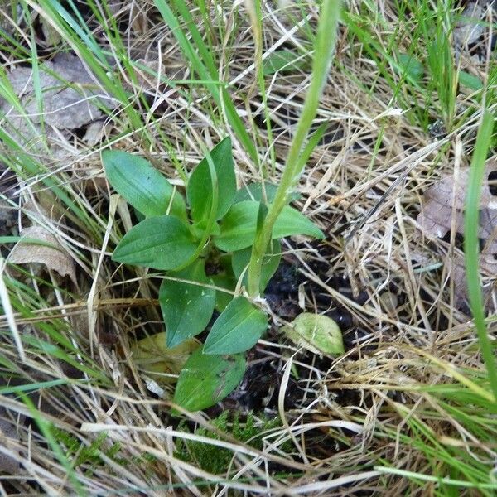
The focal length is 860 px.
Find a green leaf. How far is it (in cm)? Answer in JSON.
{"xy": [248, 226], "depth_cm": 26.6}
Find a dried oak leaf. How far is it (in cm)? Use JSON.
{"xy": [43, 253], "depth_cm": 27.5}
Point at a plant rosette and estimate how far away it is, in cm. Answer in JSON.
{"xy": [199, 249], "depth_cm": 25.1}
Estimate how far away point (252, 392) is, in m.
0.274
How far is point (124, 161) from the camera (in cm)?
26.9
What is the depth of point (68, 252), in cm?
28.0
